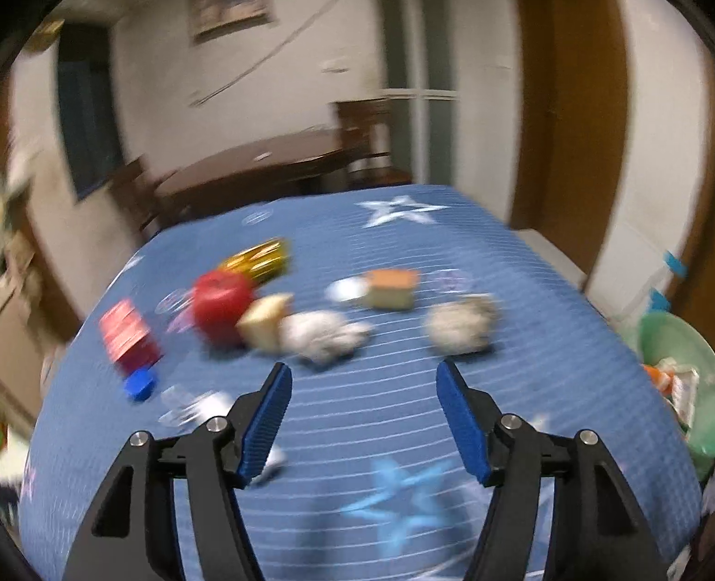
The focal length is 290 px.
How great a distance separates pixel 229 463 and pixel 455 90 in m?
2.52

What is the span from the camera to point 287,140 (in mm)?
1424

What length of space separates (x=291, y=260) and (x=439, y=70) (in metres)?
2.25

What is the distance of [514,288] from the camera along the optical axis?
0.926 ft

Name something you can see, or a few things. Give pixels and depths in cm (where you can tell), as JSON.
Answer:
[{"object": "green-lined bin", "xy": [677, 349]}, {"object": "red packet", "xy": [129, 337], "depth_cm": 22.4}, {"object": "red apple", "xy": [221, 302], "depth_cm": 22.5}, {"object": "blue star cloth", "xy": [386, 455], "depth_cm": 16.1}, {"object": "blue cap", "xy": [140, 388], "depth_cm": 20.1}, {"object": "gold can", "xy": [258, 261], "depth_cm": 32.7}]

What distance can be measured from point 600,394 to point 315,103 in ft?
6.93

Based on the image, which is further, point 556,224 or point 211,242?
point 556,224

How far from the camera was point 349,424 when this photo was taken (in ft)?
0.60

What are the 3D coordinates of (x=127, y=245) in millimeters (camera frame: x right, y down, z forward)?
(-1478, -303, 1372)

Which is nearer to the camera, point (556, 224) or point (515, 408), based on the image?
point (515, 408)

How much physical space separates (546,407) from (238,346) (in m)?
0.27

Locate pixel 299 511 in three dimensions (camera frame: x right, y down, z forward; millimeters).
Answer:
(-37, 134, 133)

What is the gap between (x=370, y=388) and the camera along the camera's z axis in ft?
0.67

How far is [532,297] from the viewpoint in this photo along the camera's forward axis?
0.27m

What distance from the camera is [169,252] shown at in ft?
1.48

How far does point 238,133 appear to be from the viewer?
168.1cm

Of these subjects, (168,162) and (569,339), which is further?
(168,162)

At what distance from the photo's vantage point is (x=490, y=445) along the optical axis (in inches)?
2.54
